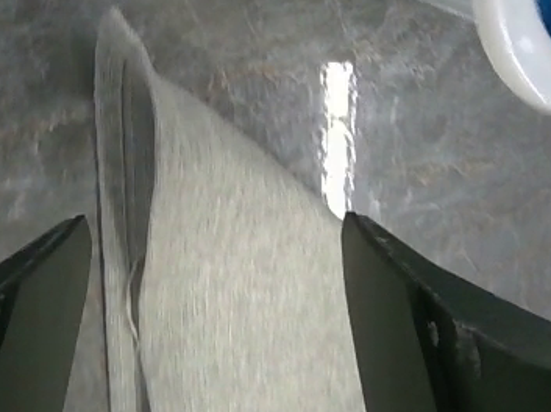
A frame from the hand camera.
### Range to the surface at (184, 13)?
19.8 centimetres

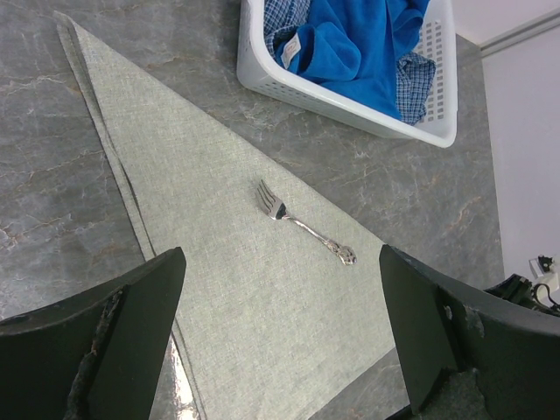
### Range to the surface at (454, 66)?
51.2 centimetres

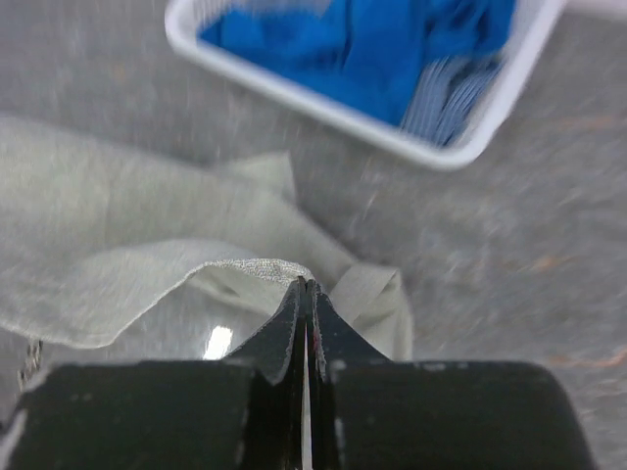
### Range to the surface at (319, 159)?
45.9 centimetres

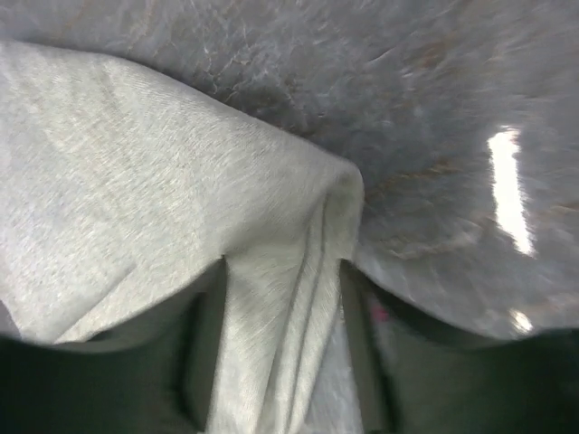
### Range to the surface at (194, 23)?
16.5 centimetres

